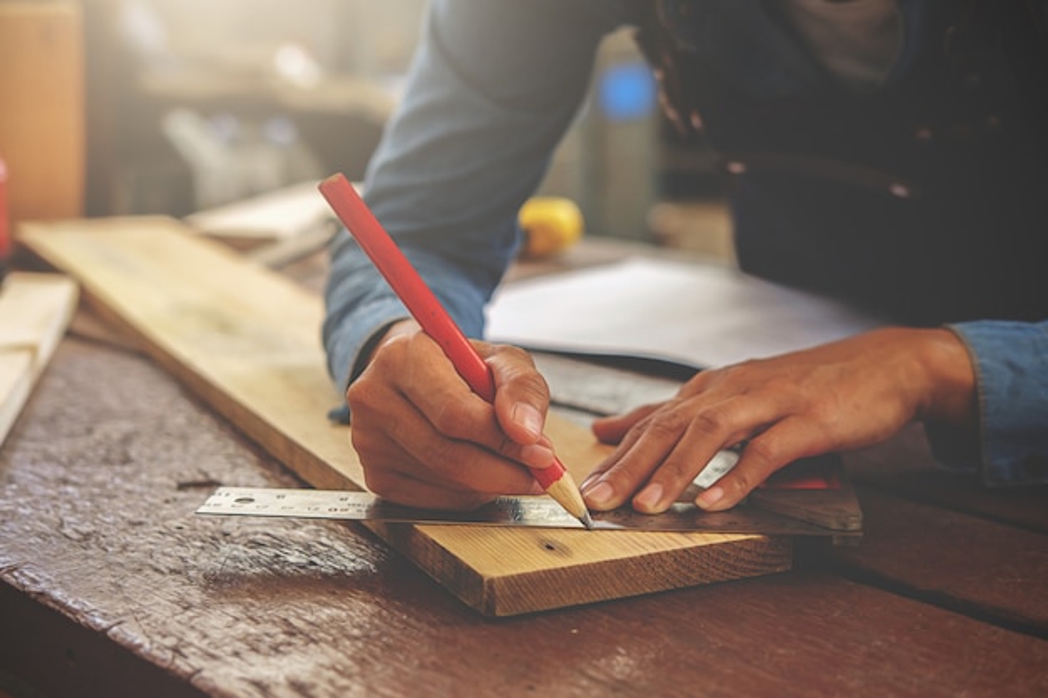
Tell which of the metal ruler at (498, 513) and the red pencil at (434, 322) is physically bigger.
the metal ruler
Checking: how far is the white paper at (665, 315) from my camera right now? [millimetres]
1092 mm
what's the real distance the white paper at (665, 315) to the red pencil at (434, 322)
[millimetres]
469 mm
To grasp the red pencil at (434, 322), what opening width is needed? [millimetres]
10 mm
